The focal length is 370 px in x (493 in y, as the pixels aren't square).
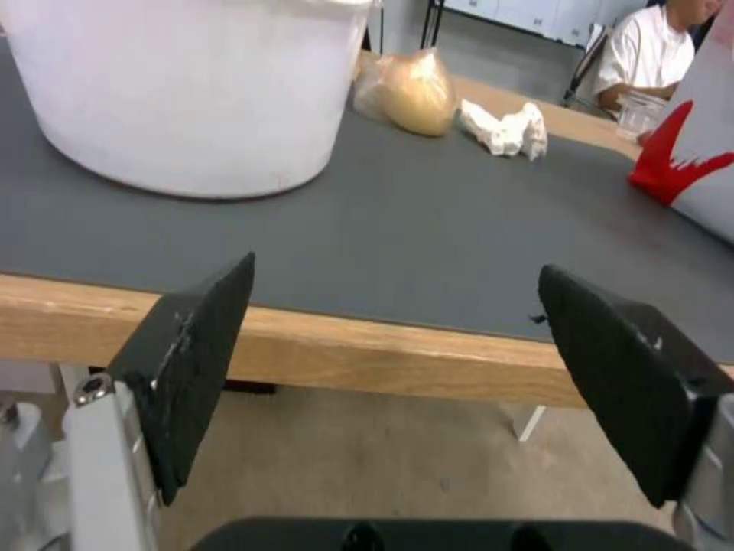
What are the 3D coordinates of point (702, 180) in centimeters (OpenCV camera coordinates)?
(35.7, -7.6, 38.8)

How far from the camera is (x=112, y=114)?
180 millimetres

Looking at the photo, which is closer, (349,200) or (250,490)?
(349,200)

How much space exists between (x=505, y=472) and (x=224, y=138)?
113.4cm

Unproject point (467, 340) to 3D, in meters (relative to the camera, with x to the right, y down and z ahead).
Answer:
(0.051, 0.024, 0.186)

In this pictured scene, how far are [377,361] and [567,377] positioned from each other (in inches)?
3.96

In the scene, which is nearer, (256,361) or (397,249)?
(256,361)

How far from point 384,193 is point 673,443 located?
21.7 cm

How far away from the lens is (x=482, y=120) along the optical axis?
0.42 meters

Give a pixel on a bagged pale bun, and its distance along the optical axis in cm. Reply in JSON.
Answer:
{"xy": [410, 92], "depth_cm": 36.8}

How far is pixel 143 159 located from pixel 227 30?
0.07 meters

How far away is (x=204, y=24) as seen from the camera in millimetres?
165

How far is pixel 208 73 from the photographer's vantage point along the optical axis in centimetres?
17.8

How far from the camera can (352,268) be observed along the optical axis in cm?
20.2

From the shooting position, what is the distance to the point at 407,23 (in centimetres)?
272.3

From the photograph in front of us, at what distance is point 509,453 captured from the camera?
45.16 inches

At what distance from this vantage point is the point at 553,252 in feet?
0.89

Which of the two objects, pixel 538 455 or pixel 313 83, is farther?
pixel 538 455

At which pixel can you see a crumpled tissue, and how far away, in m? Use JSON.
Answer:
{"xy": [506, 129], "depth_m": 0.418}
